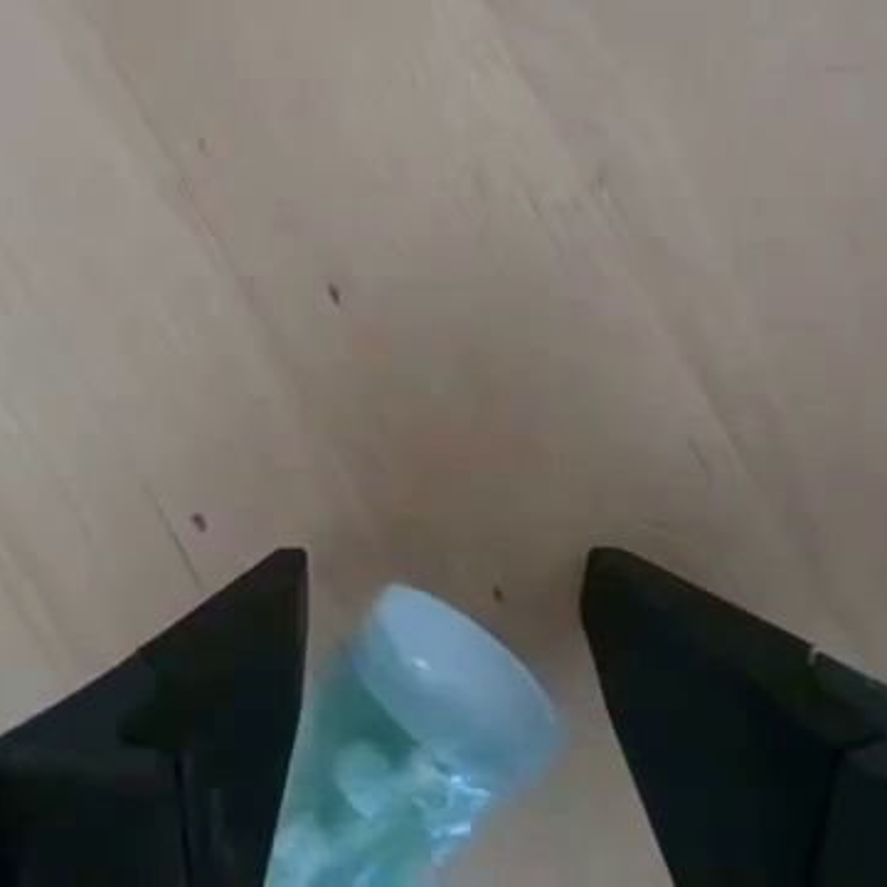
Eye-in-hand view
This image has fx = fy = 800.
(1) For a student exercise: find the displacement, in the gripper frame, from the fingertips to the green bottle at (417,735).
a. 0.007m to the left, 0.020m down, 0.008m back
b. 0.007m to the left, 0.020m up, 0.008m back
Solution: a.
